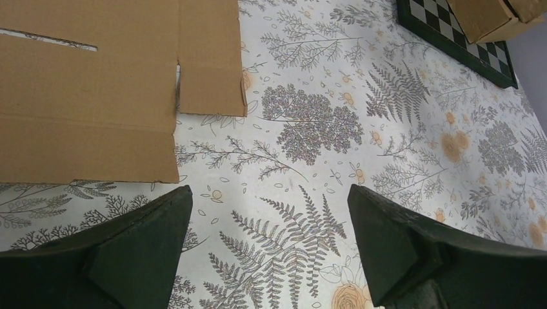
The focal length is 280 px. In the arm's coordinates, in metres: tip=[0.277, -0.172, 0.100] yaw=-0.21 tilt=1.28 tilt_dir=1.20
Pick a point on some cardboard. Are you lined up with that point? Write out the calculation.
Cardboard: pixel (88, 111)
Where the gripper would land if lowered straight down: (221, 216)
Offset right in the picture ≈ -0.106 m
Offset up in the picture ≈ 0.067 m
Picture right, in the arm's axes = (cos(yaw), sin(yaw)) = (cos(-0.21), sin(-0.21)) = (0.978, -0.208)
Picture up, in the arm's axes = (-sin(yaw), cos(yaw)) = (0.208, 0.978)
Move = offset right · picture right + offset up · picture up = -0.106 · (0.978, -0.208) + 0.067 · (0.208, 0.978) = (-0.090, 0.088) m
New position = tip + move = (0.277, -0.172) + (-0.090, 0.088) = (0.187, -0.084) m
Distance to move = √((-0.090)² + 0.088²) = 0.126 m
Lined up (within 0.02 m)? 0.126 ≥ 0.02, so no
